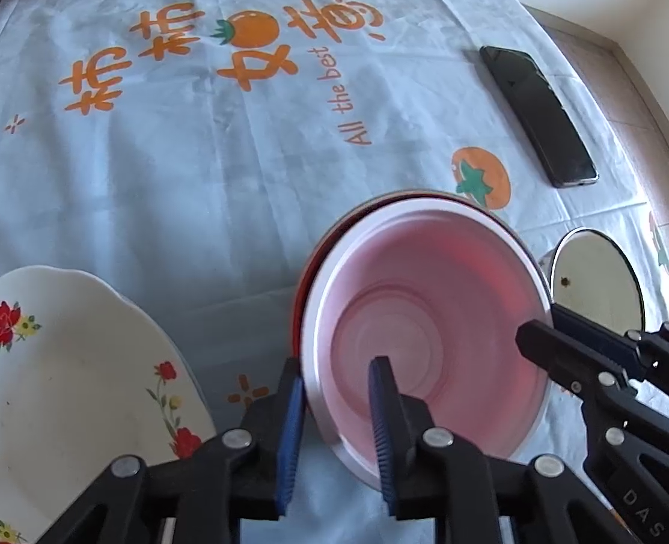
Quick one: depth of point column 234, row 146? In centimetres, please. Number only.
21.7

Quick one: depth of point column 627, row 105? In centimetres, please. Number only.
185.1

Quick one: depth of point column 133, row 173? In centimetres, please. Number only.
19.9

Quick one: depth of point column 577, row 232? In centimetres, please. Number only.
19.5

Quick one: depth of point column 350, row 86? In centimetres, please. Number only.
24.9

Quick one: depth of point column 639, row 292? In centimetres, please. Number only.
19.5

